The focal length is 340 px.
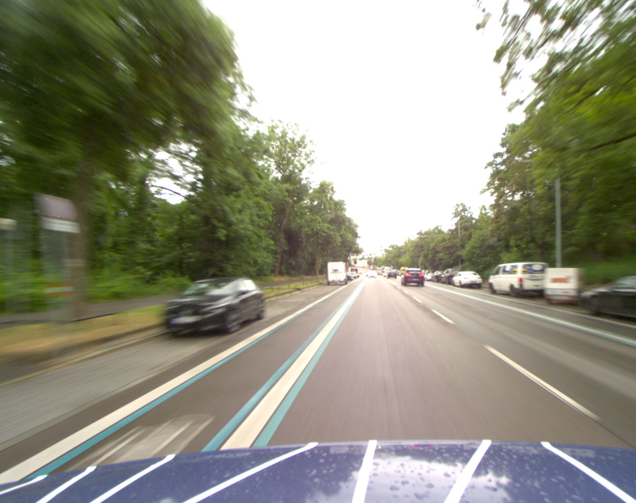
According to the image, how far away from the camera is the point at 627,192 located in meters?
15.5

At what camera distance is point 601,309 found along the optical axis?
9653mm

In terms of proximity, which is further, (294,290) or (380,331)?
(294,290)

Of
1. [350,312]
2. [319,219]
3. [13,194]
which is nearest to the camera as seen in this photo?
[350,312]

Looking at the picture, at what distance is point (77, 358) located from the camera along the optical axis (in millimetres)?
7473

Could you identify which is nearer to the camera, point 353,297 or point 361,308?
point 361,308

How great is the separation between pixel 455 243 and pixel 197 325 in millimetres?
39419

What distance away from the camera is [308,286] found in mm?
30853

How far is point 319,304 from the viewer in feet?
56.0

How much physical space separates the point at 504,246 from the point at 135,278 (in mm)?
29577

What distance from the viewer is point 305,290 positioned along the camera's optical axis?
27.3 meters

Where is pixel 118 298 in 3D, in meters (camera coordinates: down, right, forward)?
(2.24, -8.93, 17.19)

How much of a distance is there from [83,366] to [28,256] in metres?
21.7

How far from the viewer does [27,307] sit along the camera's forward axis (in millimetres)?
13125

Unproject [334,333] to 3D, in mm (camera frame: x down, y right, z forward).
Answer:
(2179, 493, 8836)

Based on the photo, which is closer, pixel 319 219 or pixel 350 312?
pixel 350 312

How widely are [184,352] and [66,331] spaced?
287cm

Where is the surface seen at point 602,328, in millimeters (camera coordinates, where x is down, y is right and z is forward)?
(2223, 8335, 8515)

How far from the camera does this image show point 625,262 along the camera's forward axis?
15.4 metres

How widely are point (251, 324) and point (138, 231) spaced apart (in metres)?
12.9

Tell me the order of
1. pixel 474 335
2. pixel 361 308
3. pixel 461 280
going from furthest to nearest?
pixel 461 280
pixel 361 308
pixel 474 335

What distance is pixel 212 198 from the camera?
22792 millimetres

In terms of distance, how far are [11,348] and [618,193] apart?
982 inches
